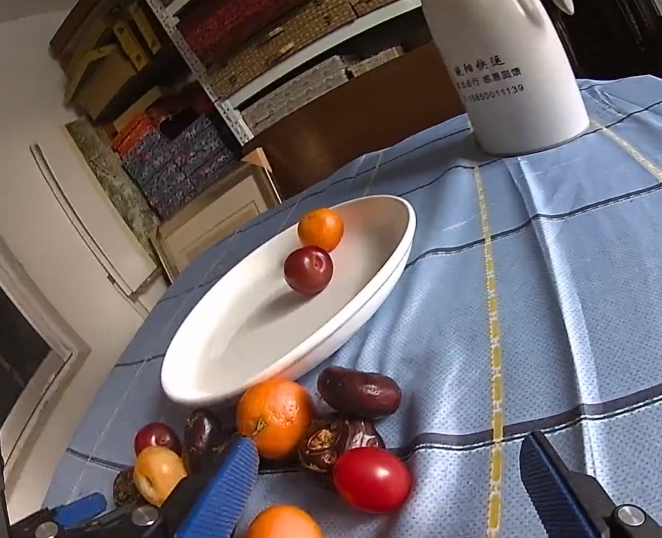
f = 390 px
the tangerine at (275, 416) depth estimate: 18.7 centimetres.
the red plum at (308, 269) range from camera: 31.7 centimetres.
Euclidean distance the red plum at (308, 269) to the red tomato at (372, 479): 20.3 centimetres.
